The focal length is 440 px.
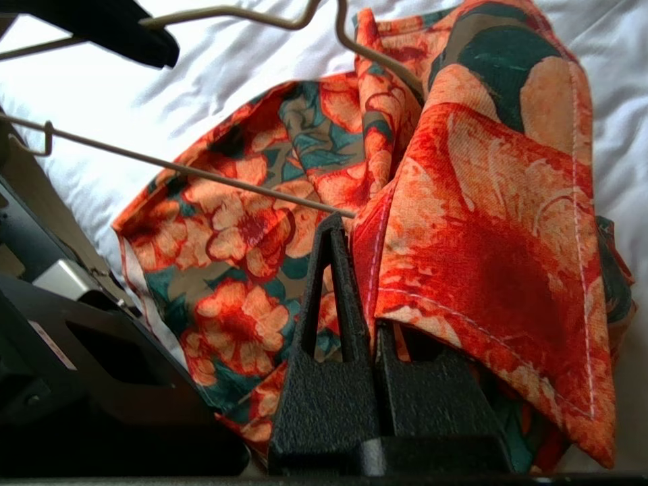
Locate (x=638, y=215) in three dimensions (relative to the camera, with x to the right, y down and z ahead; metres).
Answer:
(0.299, -0.026, 0.409)

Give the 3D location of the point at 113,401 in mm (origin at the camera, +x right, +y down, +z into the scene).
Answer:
(-133, 100, 269)

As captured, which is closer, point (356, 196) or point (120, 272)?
point (356, 196)

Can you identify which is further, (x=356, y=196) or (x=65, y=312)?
(x=356, y=196)

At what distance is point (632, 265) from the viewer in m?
0.403

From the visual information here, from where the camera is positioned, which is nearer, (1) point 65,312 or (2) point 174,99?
(1) point 65,312

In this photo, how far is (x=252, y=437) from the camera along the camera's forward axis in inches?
16.95

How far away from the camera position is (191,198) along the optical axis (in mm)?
489

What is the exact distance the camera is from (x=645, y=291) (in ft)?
1.291

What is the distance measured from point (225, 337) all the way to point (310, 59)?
0.331m

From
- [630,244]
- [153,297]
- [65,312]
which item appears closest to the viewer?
[65,312]

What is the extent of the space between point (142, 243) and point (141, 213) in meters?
0.035

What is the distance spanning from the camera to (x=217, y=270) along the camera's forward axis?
47.7cm

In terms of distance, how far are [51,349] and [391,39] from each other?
1.369 ft

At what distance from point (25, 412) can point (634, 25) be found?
2.000ft

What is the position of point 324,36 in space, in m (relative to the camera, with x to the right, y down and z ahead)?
(0.000, -0.242, 0.504)

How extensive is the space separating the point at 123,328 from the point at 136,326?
51 millimetres

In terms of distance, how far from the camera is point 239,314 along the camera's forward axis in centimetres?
45.7

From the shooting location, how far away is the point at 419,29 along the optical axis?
0.459 metres

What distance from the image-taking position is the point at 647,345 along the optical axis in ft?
1.264

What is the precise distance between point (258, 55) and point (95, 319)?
34.7 cm

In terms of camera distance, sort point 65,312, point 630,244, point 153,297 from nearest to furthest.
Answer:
point 65,312, point 630,244, point 153,297

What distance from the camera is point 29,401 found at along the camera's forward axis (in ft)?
0.750
